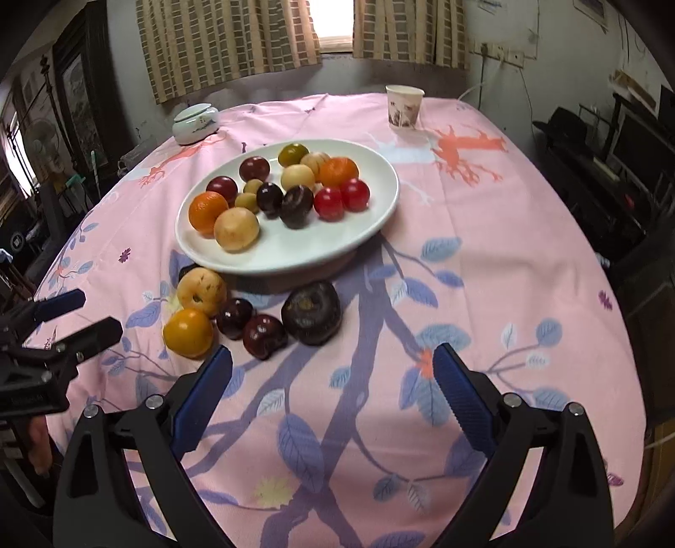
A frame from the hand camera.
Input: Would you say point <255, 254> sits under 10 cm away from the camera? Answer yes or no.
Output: No
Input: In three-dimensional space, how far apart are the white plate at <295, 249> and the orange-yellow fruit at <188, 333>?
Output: 12.4 cm
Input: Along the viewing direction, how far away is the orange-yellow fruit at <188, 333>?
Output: 16.4 cm
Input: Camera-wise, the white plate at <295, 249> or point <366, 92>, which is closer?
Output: The white plate at <295, 249>
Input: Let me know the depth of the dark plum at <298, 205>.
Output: 24.2 cm
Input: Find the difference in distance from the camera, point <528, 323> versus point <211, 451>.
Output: 3.4 cm
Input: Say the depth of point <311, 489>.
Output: 11.9 cm
